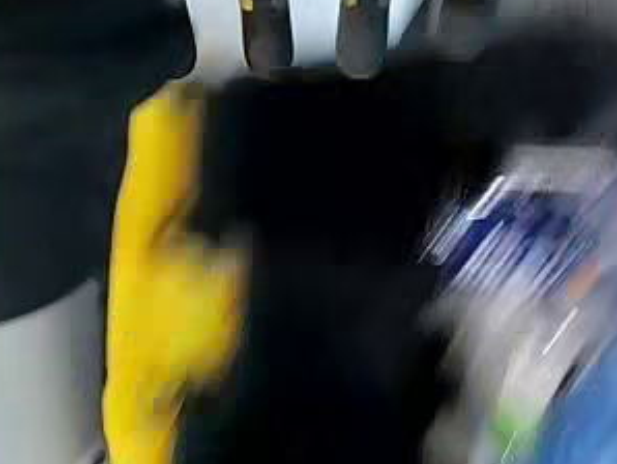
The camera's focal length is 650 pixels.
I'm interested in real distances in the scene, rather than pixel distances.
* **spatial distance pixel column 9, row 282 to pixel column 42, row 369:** 10 millimeters
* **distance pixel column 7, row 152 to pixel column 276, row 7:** 119 millimeters
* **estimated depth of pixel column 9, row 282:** 53 millimeters
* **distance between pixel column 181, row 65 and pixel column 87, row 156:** 16 millimeters
